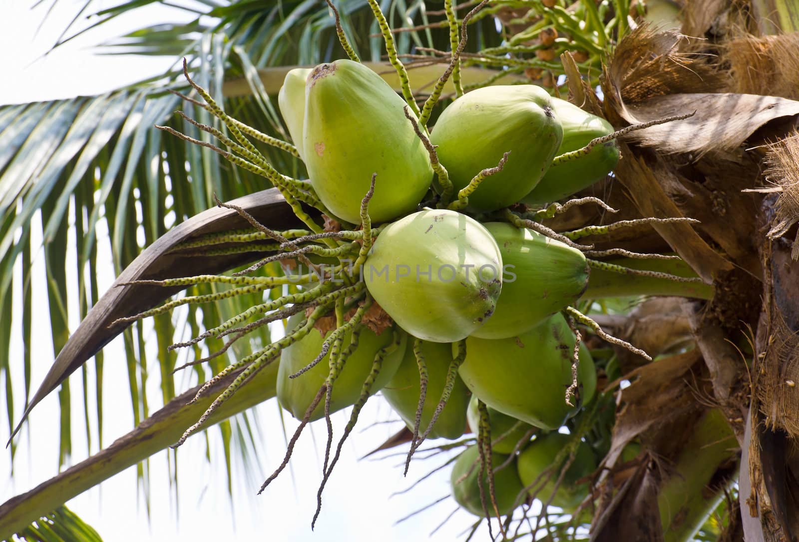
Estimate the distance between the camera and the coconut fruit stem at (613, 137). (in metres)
1.61 meters
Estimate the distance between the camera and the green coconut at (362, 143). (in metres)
1.51 meters
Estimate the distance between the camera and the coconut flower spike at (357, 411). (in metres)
1.59 meters
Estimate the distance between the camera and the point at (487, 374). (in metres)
1.70 meters
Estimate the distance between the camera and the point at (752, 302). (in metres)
1.95 meters
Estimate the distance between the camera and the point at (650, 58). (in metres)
1.92 meters
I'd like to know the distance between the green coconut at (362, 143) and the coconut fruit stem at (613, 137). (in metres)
0.38 meters
